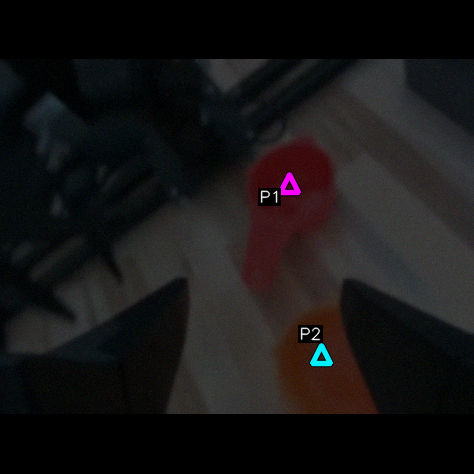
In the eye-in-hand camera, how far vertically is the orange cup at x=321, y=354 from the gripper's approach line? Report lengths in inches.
5.0 down
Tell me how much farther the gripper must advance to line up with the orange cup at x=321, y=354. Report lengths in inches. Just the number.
4.6
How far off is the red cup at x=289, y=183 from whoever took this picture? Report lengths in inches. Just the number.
13.1
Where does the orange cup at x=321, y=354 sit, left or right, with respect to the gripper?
right
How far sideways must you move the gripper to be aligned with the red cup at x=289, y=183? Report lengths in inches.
1.9 to the right
